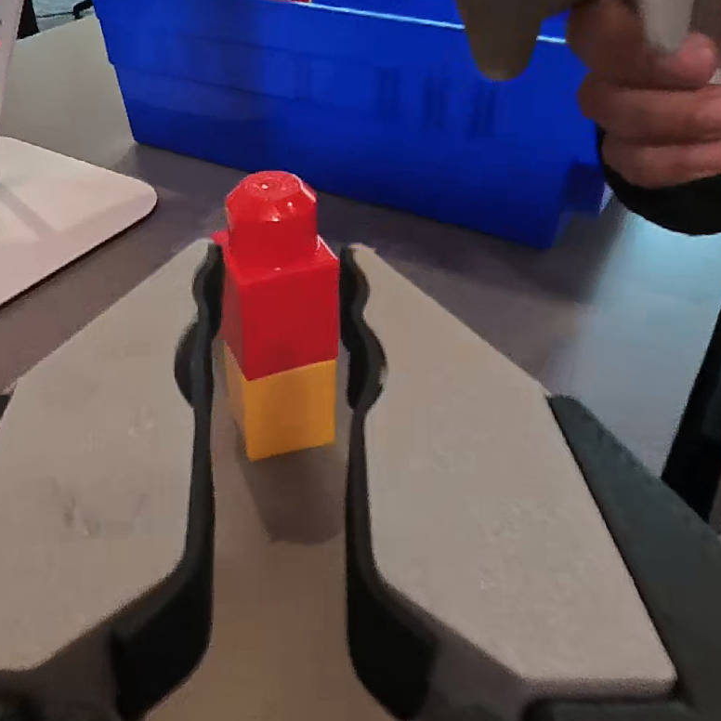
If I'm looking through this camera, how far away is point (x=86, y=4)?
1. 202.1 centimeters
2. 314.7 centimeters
2

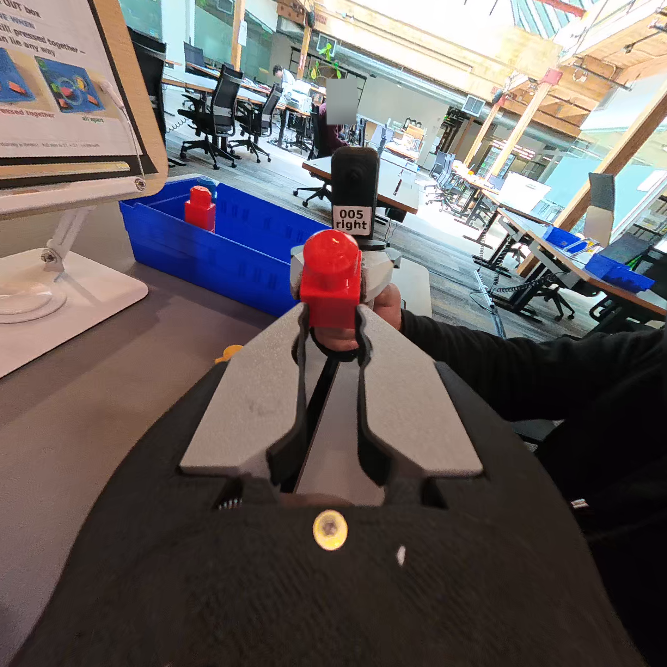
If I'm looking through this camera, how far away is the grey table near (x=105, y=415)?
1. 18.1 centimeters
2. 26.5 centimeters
2

